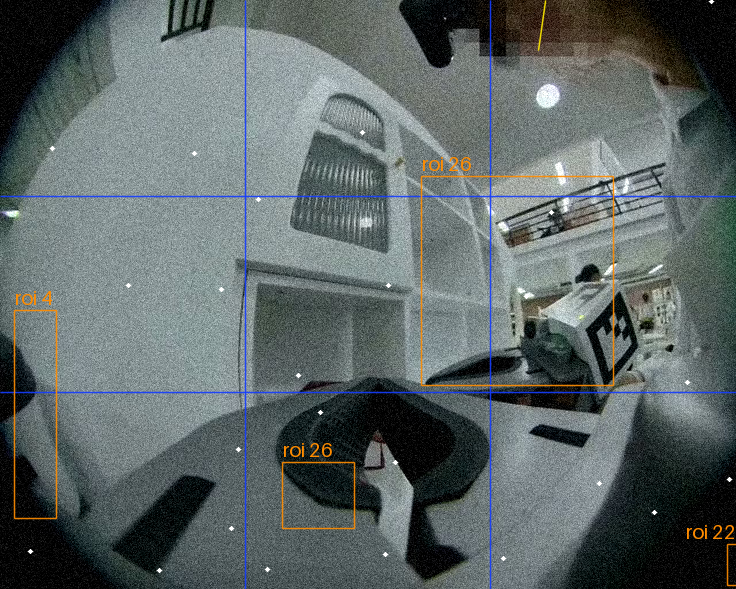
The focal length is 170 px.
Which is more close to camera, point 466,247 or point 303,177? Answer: Point 303,177
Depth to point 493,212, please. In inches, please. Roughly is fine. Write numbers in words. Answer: One hundred seventy-seven inches
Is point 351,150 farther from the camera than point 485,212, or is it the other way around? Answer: Point 485,212
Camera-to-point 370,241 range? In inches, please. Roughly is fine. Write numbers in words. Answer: Twelve inches
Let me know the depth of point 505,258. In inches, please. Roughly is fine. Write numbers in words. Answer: Sixty-one inches
